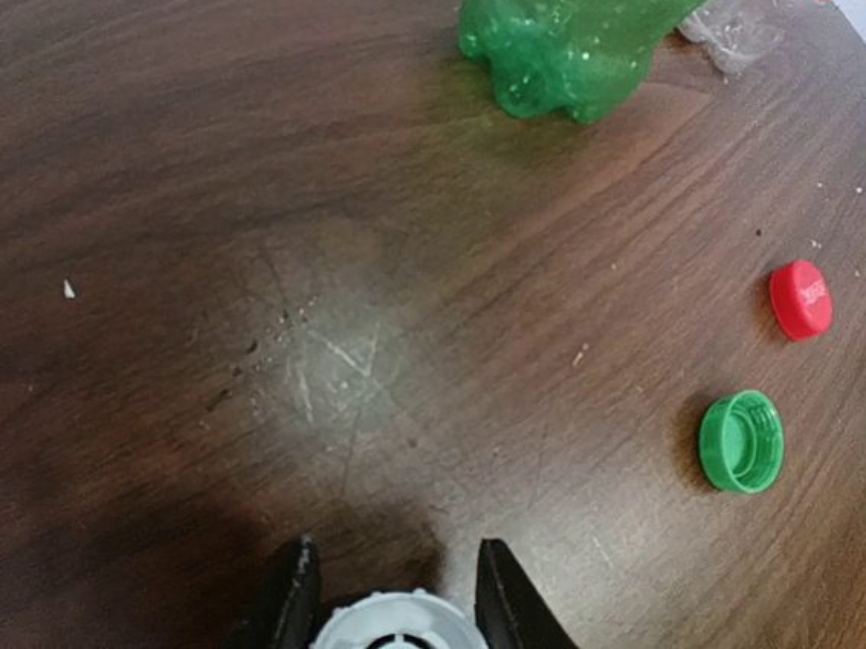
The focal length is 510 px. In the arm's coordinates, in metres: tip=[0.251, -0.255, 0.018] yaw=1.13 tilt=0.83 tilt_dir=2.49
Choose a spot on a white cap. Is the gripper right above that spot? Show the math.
White cap: at (417, 619)
Going straight down, the gripper lands at: (386, 558)
Error right in the image ≈ 0.003 m
Error up in the image ≈ -0.012 m
Image right, in the arm's axes = (cos(yaw), sin(yaw)) = (cos(1.13), sin(1.13)) = (0.427, 0.904)
Image up, in the arm's axes = (-sin(yaw), cos(yaw)) = (-0.904, 0.427)
Move = error right · image right + error up · image up = 0.003 · (0.427, 0.904) + (-0.012) · (-0.904, 0.427) = (0.012, -0.002) m
Goal = tip + move = (0.251, -0.255) + (0.012, -0.002) = (0.263, -0.257) m
Length of the move = √(0.012² + (-0.002)²) = 0.012 m
Lined up (within 0.02 m)? 0.012 < 0.02, so yes
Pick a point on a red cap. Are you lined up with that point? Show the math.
Red cap: at (798, 286)
Going straight down, the gripper lands at: (386, 558)
Error right in the image ≈ 0.151 m
Error up in the image ≈ 0.076 m
Image right, in the arm's axes = (cos(yaw), sin(yaw)) = (cos(1.13), sin(1.13)) = (0.427, 0.904)
Image up, in the arm's axes = (-sin(yaw), cos(yaw)) = (-0.904, 0.427)
Move = error right · image right + error up · image up = 0.151 · (0.427, 0.904) + 0.076 · (-0.904, 0.427) = (-0.004, 0.169) m
Goal = tip + move = (0.251, -0.255) + (-0.004, 0.169) = (0.247, -0.086) m
Length of the move = √((-0.004)² + 0.169²) = 0.169 m
Lined up (within 0.02 m)? 0.169 ≥ 0.02, so no
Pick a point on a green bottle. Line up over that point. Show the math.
Green bottle: at (570, 8)
Going straight down, the gripper lands at: (386, 558)
Error right in the image ≈ 0.035 m
Error up in the image ≈ 0.124 m
Image right, in the arm's axes = (cos(yaw), sin(yaw)) = (cos(1.13), sin(1.13)) = (0.427, 0.904)
Image up, in the arm's axes = (-sin(yaw), cos(yaw)) = (-0.904, 0.427)
Move = error right · image right + error up · image up = 0.035 · (0.427, 0.904) + 0.124 · (-0.904, 0.427) = (-0.097, 0.085) m
Goal = tip + move = (0.251, -0.255) + (-0.097, 0.085) = (0.154, -0.170) m
Length of the move = √((-0.097)² + 0.085²) = 0.129 m
Lined up before moving (within 0.02 m)? 0.129 ≥ 0.02, so no
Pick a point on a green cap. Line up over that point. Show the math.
Green cap: at (739, 439)
Going straight down, the gripper lands at: (386, 558)
Error right in the image ≈ 0.113 m
Error up in the image ≈ 0.023 m
Image right, in the arm's axes = (cos(yaw), sin(yaw)) = (cos(1.13), sin(1.13)) = (0.427, 0.904)
Image up, in the arm's axes = (-sin(yaw), cos(yaw)) = (-0.904, 0.427)
Move = error right · image right + error up · image up = 0.113 · (0.427, 0.904) + 0.023 · (-0.904, 0.427) = (0.027, 0.112) m
Goal = tip + move = (0.251, -0.255) + (0.027, 0.112) = (0.278, -0.143) m
Length of the move = √(0.027² + 0.112²) = 0.115 m
Lined up before moving (within 0.02 m)? 0.115 ≥ 0.02, so no
